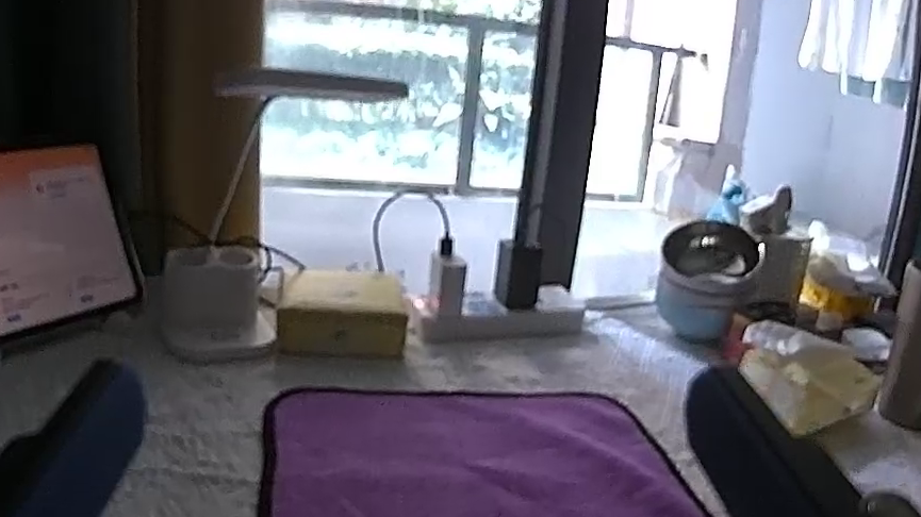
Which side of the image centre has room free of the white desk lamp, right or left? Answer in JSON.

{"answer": "right"}

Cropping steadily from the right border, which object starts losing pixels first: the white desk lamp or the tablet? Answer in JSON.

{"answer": "the white desk lamp"}

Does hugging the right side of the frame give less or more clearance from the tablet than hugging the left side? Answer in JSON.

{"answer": "more"}

